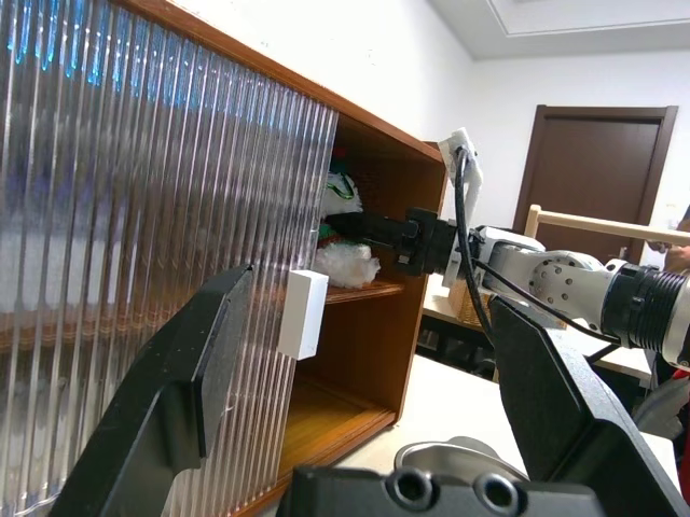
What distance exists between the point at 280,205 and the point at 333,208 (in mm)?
135

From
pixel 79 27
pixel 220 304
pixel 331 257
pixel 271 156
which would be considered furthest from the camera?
pixel 331 257

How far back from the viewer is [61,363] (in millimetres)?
193

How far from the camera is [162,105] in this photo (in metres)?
0.20

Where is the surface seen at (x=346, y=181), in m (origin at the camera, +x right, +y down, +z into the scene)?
(0.002, -0.080, 0.426)

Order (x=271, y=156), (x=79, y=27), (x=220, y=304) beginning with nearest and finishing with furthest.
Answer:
1. (x=220, y=304)
2. (x=79, y=27)
3. (x=271, y=156)

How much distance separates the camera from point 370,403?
51.4 cm

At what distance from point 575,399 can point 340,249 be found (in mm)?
328

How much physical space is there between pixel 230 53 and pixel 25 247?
0.446ft

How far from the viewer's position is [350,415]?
479 millimetres

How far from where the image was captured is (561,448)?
0.249ft

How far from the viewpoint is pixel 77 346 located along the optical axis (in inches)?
7.74

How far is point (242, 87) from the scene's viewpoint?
23.9cm

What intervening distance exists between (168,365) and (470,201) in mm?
339

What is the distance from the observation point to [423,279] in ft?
1.55

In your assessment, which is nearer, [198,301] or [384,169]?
[198,301]

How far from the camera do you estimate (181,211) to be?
225 millimetres

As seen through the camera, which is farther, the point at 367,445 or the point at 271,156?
the point at 367,445

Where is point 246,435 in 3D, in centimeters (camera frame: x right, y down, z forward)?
(-7.0, 12.5, 30.0)

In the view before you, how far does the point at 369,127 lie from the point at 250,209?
0.444 ft

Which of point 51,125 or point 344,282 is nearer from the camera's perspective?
point 51,125

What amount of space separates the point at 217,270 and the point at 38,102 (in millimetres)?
119

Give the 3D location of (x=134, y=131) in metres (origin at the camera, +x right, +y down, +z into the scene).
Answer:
(-0.098, -0.061, 0.197)
